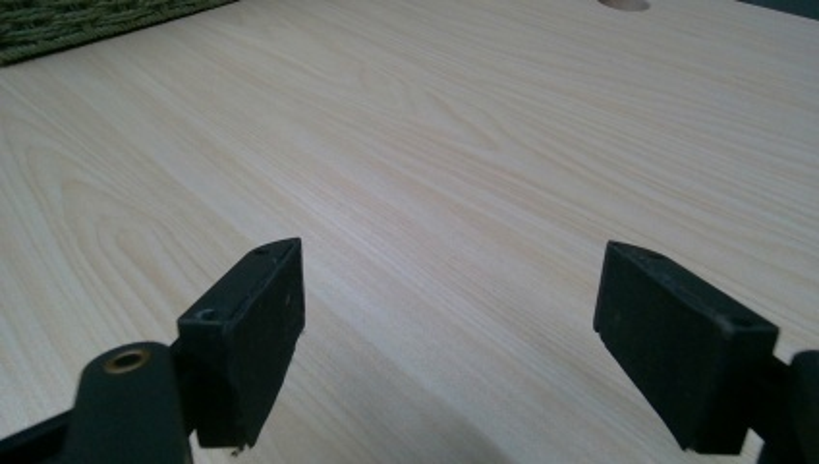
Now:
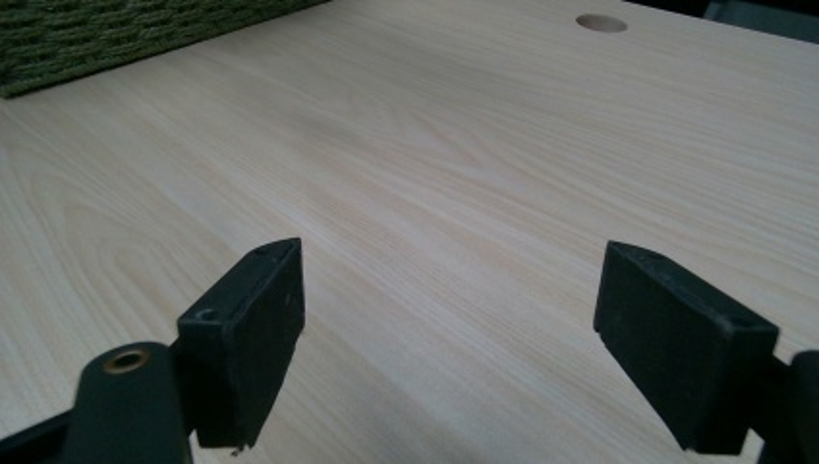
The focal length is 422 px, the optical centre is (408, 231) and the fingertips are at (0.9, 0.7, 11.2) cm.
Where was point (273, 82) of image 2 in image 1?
[279, 55]
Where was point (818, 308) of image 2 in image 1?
out of view
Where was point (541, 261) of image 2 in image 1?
[562, 250]
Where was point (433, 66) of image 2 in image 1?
[448, 43]
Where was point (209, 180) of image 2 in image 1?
[213, 157]
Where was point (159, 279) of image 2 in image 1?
[161, 260]
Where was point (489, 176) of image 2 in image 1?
[507, 160]
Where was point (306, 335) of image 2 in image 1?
[314, 325]
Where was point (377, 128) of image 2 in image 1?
[390, 107]
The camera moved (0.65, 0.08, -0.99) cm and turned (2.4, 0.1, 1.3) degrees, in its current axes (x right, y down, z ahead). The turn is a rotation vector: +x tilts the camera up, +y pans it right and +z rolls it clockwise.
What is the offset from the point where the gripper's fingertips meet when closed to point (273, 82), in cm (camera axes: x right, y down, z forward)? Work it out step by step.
In image 1: (279, 55)
Lens distortion: small
Without the rotation = (279, 55) rotated by (-2.4, -0.1, -1.3) degrees = (277, 78)
Parallax in x = 277 - 273 = 4 px, too small to triangulate
Depth by eye ≈ 31.5 cm
Right of the camera ≈ -10.2 cm
Down from the camera ≈ -11.3 cm
Offset = (right, down, depth) - fingertips = (-10.2, -11.3, 31.5) - (0.9, 0.7, 11.2) = (-11.1, -12.0, 20.3) cm
Between the fingers? no
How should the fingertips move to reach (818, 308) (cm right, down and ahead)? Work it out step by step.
In image 1: out of view, so can't triangulate
Depth by eye ≈ 18.0 cm
Right of the camera = (x - centre x) · depth / focal length = (818 - 408) · 18.0 / 422 = 17.5 cm
Down from the camera = (y - centre y) · depth / focal length = (308 - 231) · 18.0 / 422 = 3.3 cm
Offset = (right, down, depth) - fingertips = (17.5, 3.3, 18.0) - (0.9, 0.7, 11.2) = (16.6, 2.6, 6.8) cm
Between the fingers? no
